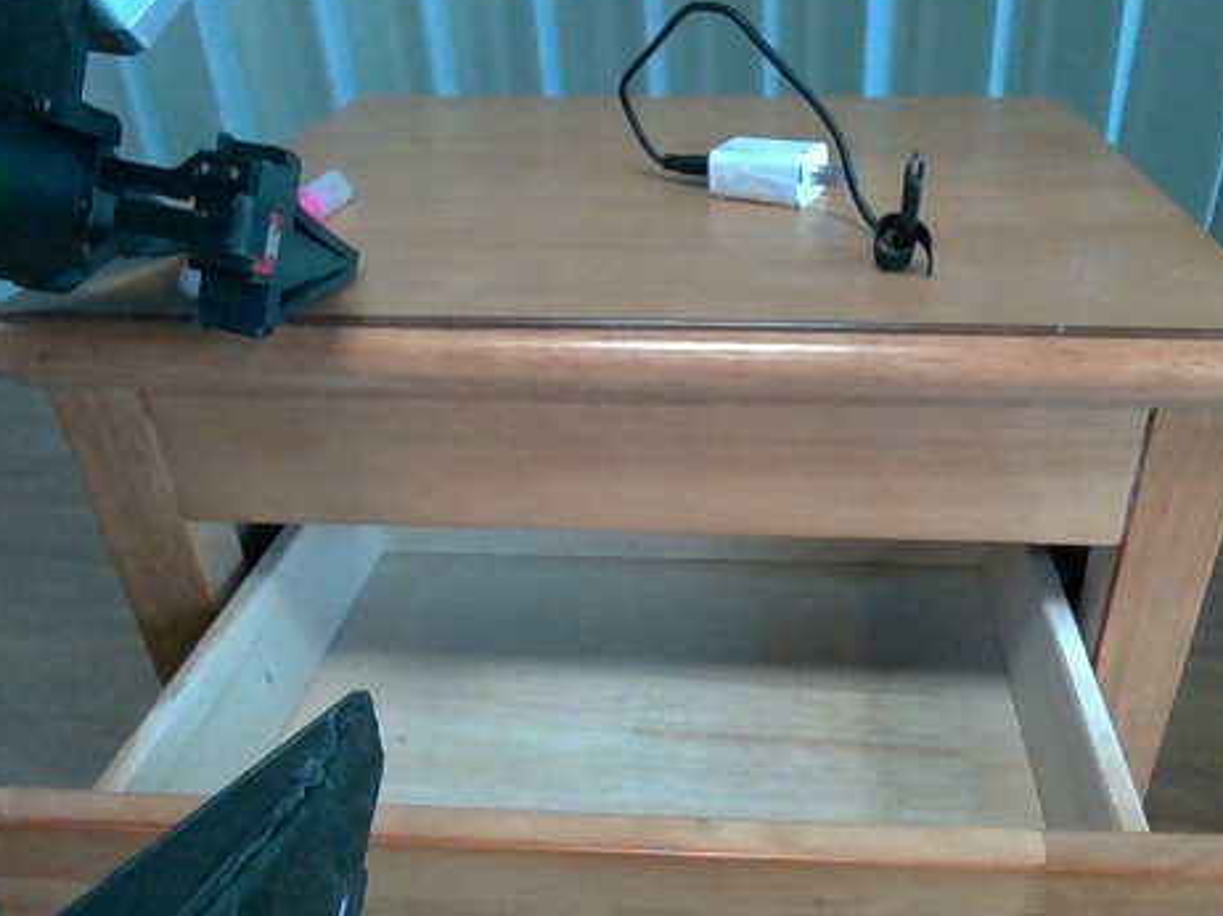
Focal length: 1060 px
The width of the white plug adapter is 30 mm.
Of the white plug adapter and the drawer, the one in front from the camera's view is the drawer.
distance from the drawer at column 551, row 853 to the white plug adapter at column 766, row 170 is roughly 313 mm
